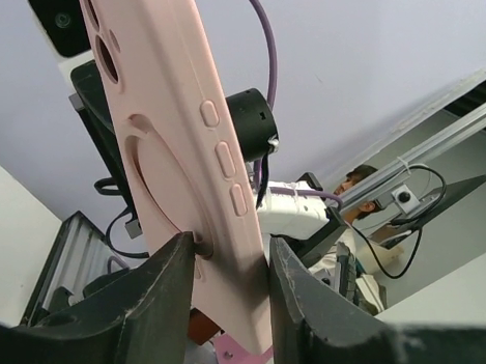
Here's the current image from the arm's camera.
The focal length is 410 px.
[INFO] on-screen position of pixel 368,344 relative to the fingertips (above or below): below
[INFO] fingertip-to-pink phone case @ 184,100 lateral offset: 1.2cm left
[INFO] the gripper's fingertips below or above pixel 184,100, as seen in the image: below
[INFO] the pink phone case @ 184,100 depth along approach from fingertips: 1.3cm
